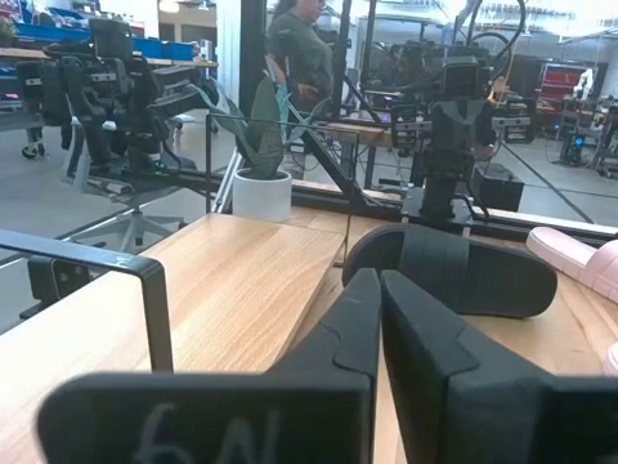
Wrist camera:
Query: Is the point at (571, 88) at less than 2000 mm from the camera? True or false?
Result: false
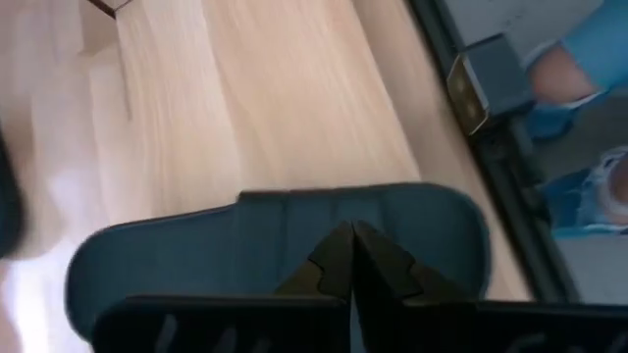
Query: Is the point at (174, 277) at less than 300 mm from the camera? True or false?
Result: true
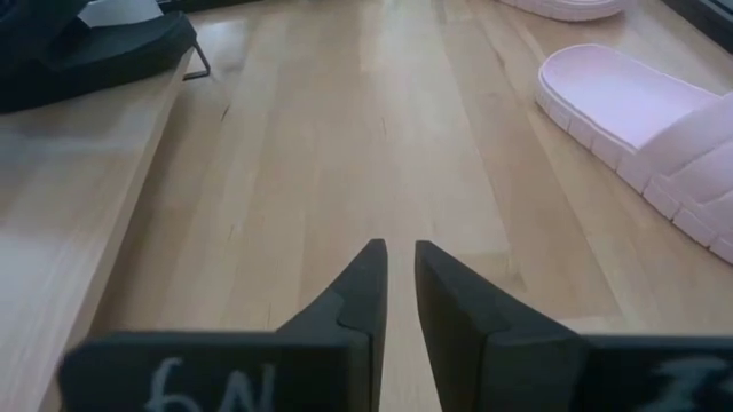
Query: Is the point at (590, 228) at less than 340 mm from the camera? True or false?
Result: true
